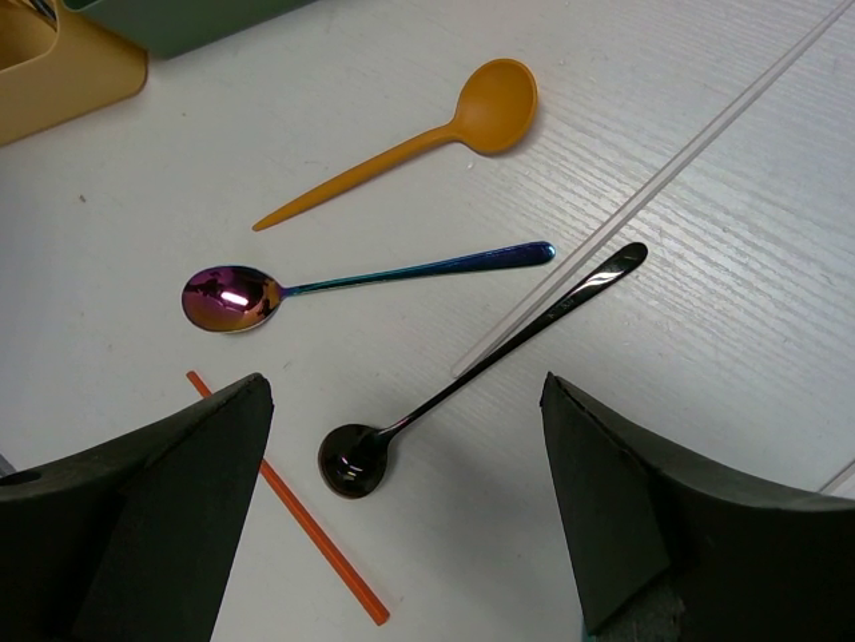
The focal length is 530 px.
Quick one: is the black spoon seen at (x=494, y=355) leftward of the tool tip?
Nope
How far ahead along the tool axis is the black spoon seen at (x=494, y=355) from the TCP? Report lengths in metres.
0.074m
